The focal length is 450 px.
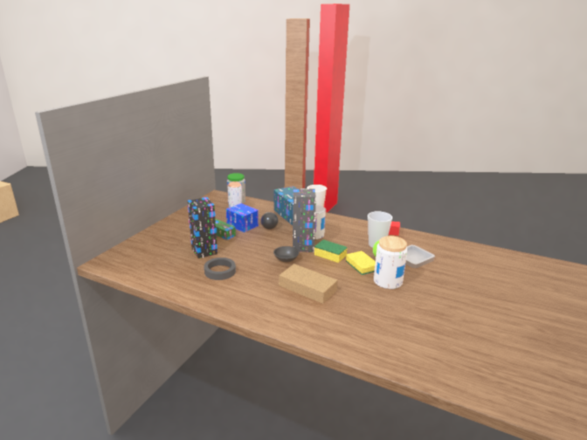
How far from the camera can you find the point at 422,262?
1.469 metres

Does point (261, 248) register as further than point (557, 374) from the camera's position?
Yes

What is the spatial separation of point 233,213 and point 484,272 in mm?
871

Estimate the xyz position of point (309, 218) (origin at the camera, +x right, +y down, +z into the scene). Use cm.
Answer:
(5.2, -0.4, 148.6)

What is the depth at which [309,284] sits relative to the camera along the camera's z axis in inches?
50.87

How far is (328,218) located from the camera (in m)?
1.791

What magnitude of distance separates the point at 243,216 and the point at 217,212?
0.759 ft

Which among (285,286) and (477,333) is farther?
(285,286)

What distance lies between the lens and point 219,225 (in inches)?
64.08

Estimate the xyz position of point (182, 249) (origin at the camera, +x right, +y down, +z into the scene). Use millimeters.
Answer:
(-392, 103, 1539)

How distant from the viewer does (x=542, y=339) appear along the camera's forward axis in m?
1.166

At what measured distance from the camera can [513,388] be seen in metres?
1.011

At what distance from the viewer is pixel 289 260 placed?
1.451 meters

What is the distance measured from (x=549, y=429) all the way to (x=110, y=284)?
1.181 m

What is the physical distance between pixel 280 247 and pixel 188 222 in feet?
1.459

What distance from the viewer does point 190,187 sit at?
1.890 meters

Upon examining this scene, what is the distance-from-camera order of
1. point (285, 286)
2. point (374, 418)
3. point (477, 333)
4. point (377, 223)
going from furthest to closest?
1. point (374, 418)
2. point (377, 223)
3. point (285, 286)
4. point (477, 333)
